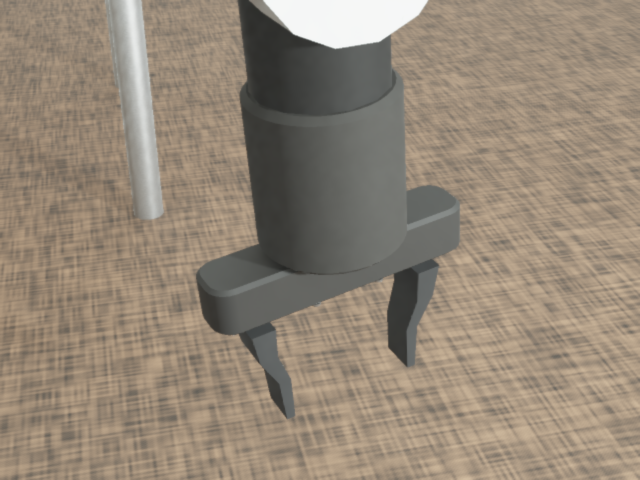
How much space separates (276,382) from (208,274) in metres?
0.073

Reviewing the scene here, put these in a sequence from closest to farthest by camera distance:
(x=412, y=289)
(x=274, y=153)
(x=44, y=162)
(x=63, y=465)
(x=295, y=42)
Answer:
(x=295, y=42)
(x=274, y=153)
(x=412, y=289)
(x=63, y=465)
(x=44, y=162)

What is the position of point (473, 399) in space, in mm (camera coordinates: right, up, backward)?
(107, -111, -688)

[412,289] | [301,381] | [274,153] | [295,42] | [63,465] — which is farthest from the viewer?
[301,381]

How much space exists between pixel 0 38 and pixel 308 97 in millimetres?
1206

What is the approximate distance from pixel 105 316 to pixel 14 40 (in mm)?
811

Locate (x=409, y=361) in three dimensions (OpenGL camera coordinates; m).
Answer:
(0.047, -0.064, -0.518)

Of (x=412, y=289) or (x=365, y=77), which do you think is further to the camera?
(x=412, y=289)

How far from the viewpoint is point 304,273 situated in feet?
1.465

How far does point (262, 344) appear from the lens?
458 millimetres

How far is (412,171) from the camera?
1025 mm

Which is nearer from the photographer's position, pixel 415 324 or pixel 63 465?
pixel 415 324

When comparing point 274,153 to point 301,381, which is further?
point 301,381

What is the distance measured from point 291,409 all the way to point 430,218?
0.387 ft

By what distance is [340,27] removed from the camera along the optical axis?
1.175ft

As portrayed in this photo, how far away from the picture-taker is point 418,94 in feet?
4.026

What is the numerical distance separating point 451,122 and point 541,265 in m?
0.336

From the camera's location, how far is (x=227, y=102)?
121.5 centimetres

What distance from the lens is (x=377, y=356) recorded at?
735 millimetres

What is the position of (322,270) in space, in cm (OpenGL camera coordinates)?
(0.1, -1.3, -43.2)

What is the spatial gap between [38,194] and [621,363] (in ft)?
1.930

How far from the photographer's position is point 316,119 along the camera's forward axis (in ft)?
1.289

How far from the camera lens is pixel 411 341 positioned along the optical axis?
1.678 ft
